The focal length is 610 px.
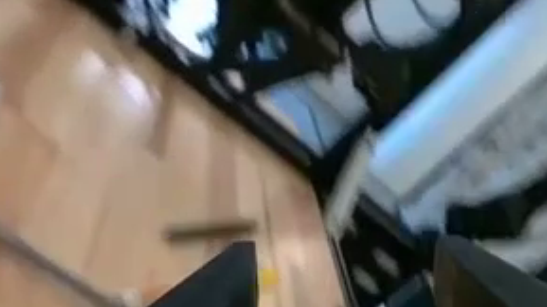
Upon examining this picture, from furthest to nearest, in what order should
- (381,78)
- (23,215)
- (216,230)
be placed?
(216,230)
(381,78)
(23,215)

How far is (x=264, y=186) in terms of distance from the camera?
0.69m

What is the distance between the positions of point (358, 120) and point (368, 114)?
0.02 meters

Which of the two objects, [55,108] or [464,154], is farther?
[464,154]

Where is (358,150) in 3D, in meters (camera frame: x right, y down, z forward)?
(0.113, -0.004, 0.807)

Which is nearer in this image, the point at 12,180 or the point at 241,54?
the point at 12,180

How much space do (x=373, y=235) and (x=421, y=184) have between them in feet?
8.30

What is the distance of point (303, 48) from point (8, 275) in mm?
227

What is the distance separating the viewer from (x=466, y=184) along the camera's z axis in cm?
303.2

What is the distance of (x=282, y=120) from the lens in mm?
869

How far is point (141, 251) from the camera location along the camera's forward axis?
43.1cm

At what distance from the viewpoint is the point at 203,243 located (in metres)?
0.51

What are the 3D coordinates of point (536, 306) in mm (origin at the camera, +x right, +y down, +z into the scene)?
(33, 19, 76)

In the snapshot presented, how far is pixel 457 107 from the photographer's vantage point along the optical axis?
348.4 cm

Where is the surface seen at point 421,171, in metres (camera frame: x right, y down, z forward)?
(0.825, 0.100, 3.394)

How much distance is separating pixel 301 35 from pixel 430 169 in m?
3.05

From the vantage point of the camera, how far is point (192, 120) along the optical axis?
68.5 cm

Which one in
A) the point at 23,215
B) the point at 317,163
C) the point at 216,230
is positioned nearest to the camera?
the point at 23,215

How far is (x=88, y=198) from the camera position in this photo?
0.43 meters

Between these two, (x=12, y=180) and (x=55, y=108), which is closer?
(x=12, y=180)

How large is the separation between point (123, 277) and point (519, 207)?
2.112 feet

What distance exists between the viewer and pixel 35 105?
18.51 inches

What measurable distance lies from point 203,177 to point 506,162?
8.462ft
